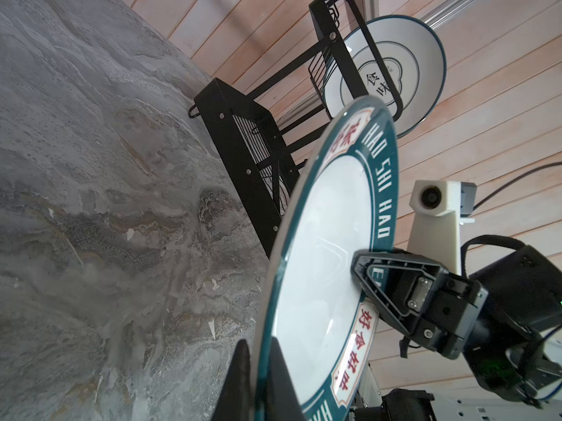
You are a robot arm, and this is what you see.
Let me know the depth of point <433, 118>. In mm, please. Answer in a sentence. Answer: The distance from the camera to point <433, 118> is 739 millimetres.
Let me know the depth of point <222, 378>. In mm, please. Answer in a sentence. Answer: The distance from the camera to point <222, 378> is 246 millimetres.
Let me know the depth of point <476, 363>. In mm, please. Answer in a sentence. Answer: The distance from the camera to point <476, 363> is 244 millimetres.
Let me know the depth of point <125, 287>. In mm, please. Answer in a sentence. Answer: The distance from the camera to point <125, 287> is 193 millimetres.
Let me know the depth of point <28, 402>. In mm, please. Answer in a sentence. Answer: The distance from the camera to point <28, 402> is 119 millimetres.
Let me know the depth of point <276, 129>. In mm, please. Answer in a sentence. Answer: The distance from the camera to point <276, 129> is 633 millimetres.
